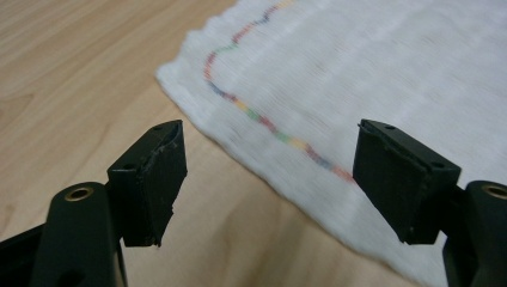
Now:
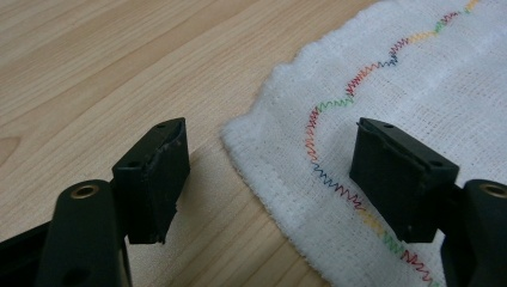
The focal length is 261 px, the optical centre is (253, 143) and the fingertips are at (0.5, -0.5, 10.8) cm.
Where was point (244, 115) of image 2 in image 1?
[169, 62]
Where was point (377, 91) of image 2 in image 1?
[252, 38]
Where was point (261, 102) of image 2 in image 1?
[179, 53]
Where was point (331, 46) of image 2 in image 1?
[227, 17]
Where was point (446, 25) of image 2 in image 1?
out of view
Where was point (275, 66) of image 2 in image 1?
[189, 33]
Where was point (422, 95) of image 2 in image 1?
[281, 37]
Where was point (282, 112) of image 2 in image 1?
[191, 57]
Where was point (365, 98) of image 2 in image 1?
[245, 43]
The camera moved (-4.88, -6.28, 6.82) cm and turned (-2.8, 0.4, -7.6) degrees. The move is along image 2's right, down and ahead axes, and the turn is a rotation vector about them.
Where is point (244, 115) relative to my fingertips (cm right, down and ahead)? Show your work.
Match in image 1: (169, 62)
Lens distortion: small
With the camera's turn undone = (169, 62) rotated by (2.8, -0.4, 7.6) degrees = (178, 37)
Disparity in y = 37 - 115 = -78 px
Pixels from centre = 37 - 143 = -106 px
Depth = (focal length · move down - pixels from centre · move ahead) / disparity = (261 · (-6.28) - (-106) · 6.82) / (-78) = (-1639.08 - (-722.92)) / (-78) = -916.16 / (-78) = 11.7 cm
Right of the camera = (x - centre x) · depth / focal length = (244 - 253) · 11.7 / 261 = -0.4 cm
Down from the camera = (y - centre y) · depth / focal length = (115 - 143) · 11.7 / 261 = -1.3 cm
From the fingertips = (right, down, depth) - fingertips = (-0.4, -1.3, 11.7) - (0.5, -0.5, 10.8) = (-0.9, -0.8, 0.9) cm
Between the fingers? maybe
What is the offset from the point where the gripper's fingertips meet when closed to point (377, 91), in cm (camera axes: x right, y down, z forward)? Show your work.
Match in image 1: (252, 38)
Lens distortion: small
With the camera's turn undone = (252, 38) rotated by (2.8, -0.4, 7.6) degrees = (265, 24)
Disparity in x = 265 - 377 = -112 px
Pixels from centre = 265 - 253 = 12 px
Depth = (focal length · move right - pixels from centre · move ahead) / disparity = (261 · (-4.88) - 12 · 6.82) / (-112) = (-1273.68 - 81.84) / (-112) = -1355.52 / (-112) = 12.1 cm
Right of the camera = (x - centre x) · depth / focal length = (377 - 253) · 12.1 / 261 = 5.7 cm
Down from the camera = (y - centre y) · depth / focal length = (91 - 143) · 12.1 / 261 = -2.4 cm
From the fingertips = (right, down, depth) - fingertips = (5.7, -2.4, 12.1) - (0.5, -0.5, 10.8) = (5.2, -1.9, 1.3) cm
Between the fingers? no
